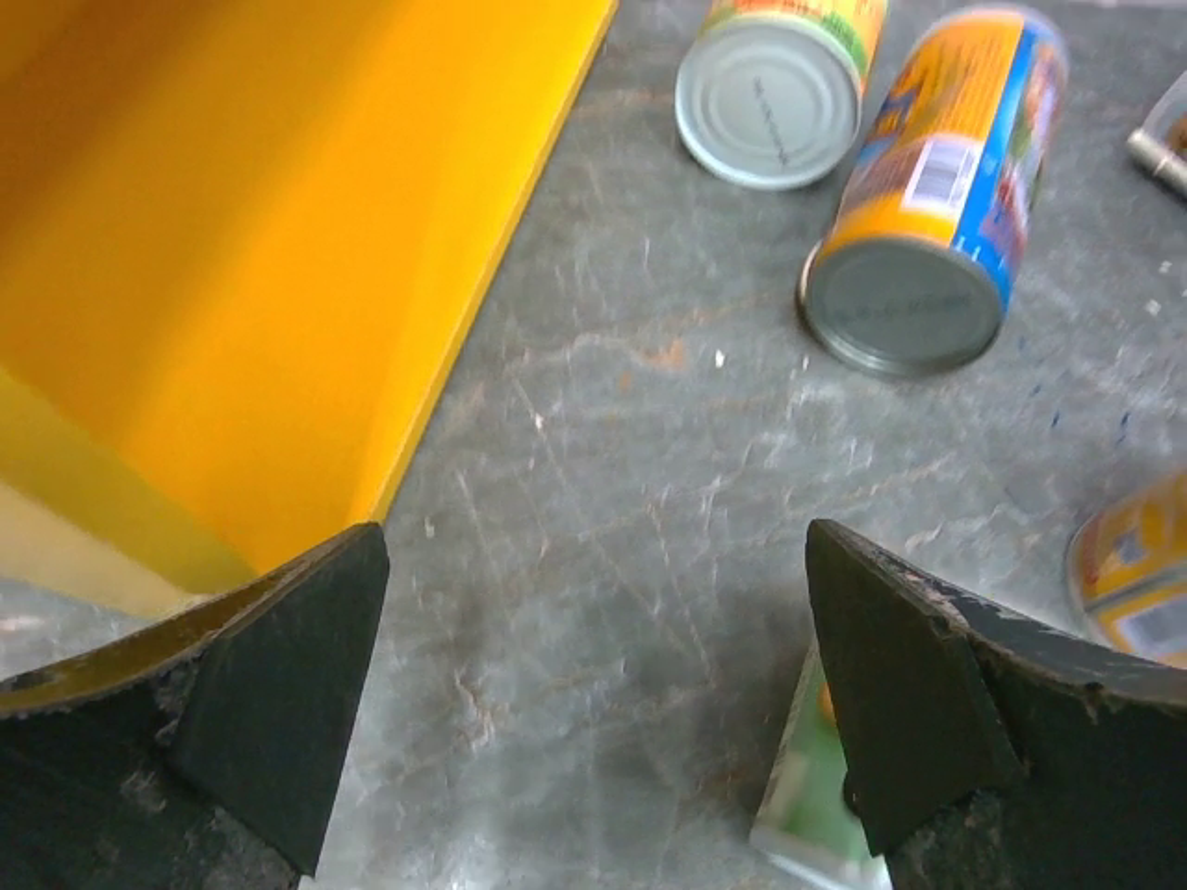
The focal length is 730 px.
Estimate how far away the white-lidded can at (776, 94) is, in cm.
28.5
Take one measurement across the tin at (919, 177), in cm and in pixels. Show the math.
Actual size ~ 6.9 cm
Edge pixels: (860, 150), (1027, 227)
Apparent size = sqrt((1027 - 860)**2 + (227 - 150)**2) = 184 px
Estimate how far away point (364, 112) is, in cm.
30.6
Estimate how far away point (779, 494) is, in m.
0.249
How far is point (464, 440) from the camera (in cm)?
25.2
